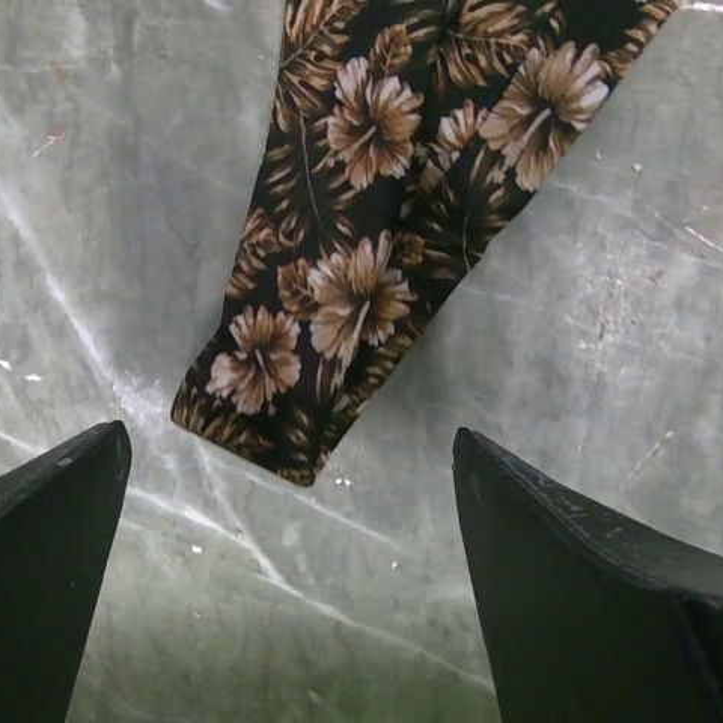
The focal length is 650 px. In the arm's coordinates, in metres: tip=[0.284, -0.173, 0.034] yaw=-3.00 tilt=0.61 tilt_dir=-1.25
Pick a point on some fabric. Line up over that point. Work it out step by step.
Fabric: pixel (439, 97)
Going straight down, the gripper lands at: (289, 441)
Offset right in the picture ≈ 0.030 m
Offset up in the picture ≈ 0.076 m
Picture right, in the arm's axes = (cos(yaw), sin(yaw)) = (cos(-3.00), sin(-3.00)) = (-0.990, -0.141)
Picture up, in the arm's axes = (-sin(yaw), cos(yaw)) = (0.141, -0.990)
Move = offset right × picture right + offset up × picture up = 0.030 × (-0.990, -0.141) + 0.076 × (0.141, -0.990) = (-0.019, -0.079) m
Target = tip + move = (0.284, -0.173) + (-0.019, -0.079) = (0.265, -0.252) m
Length of the move = √((-0.019)² + (-0.079)²) = 0.081 m
Lined up already (within 0.02 m)? 0.081 ≥ 0.02, so no
